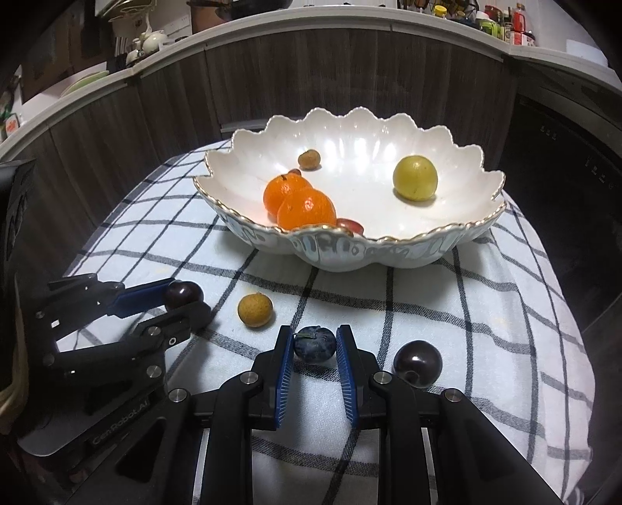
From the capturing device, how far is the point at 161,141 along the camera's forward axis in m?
0.782

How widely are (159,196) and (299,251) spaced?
0.280 m

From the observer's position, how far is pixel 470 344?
0.130 m

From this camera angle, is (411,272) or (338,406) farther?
(411,272)

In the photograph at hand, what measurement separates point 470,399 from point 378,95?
2.485 ft

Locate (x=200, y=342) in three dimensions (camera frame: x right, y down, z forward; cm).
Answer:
(-7.8, 5.2, 14.7)

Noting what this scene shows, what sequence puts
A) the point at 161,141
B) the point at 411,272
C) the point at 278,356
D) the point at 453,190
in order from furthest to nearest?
1. the point at 161,141
2. the point at 453,190
3. the point at 411,272
4. the point at 278,356

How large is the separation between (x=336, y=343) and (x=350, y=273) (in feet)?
0.240

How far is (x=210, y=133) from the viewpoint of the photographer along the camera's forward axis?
74.9 centimetres

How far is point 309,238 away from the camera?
11.4 centimetres

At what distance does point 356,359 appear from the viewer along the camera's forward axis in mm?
88

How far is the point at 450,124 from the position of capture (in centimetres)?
56.5

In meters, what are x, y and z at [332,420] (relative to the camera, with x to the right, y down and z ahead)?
(0.010, 0.083, 0.111)

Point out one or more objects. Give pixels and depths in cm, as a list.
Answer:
- bowl [389,249]: 12.0 cm
- blueberry [314,344]: 11.5 cm

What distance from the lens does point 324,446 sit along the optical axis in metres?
0.101

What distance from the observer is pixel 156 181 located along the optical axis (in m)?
0.318

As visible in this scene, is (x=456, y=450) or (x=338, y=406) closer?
(x=456, y=450)

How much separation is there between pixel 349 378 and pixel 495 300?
0.482 ft
